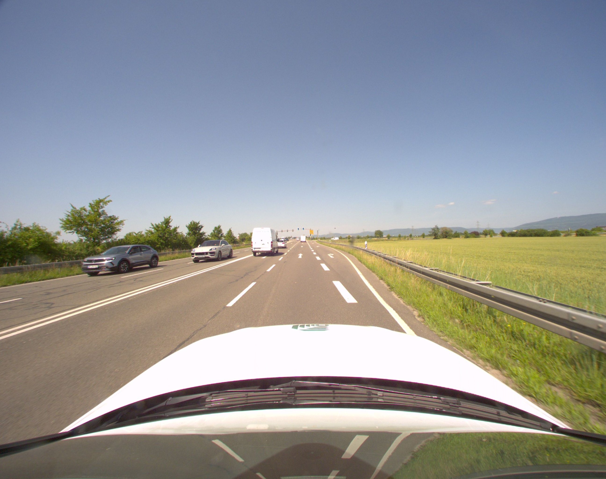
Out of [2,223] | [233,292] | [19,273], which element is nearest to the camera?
[233,292]

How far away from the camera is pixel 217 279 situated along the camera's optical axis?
8.71 meters

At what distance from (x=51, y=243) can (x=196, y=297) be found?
1717 cm

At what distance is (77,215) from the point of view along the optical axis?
800 inches

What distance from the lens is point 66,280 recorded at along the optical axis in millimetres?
10556

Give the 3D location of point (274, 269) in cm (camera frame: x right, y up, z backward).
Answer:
(-170, -157, -1163)

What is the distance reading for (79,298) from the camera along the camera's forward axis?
628cm

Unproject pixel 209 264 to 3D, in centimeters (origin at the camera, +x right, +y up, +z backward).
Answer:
(-621, -167, -1438)

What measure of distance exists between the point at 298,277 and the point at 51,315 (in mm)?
6589

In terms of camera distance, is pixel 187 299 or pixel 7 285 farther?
pixel 7 285

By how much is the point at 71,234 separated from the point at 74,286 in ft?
57.2

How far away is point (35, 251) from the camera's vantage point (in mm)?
14207

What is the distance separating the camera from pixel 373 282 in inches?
307

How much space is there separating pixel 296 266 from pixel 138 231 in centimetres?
2460

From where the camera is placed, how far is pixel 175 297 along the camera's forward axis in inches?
239

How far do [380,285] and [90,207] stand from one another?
2581 centimetres

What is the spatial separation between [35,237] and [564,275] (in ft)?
94.2

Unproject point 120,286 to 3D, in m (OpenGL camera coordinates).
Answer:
(-6.66, -1.69, -8.09)

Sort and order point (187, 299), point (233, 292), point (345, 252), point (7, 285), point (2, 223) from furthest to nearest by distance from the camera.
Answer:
point (345, 252), point (2, 223), point (7, 285), point (233, 292), point (187, 299)

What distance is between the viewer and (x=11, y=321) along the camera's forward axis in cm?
450

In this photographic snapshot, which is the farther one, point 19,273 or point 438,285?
point 19,273

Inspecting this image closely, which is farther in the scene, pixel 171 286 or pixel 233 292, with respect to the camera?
pixel 171 286

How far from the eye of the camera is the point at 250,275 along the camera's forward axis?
9.62m
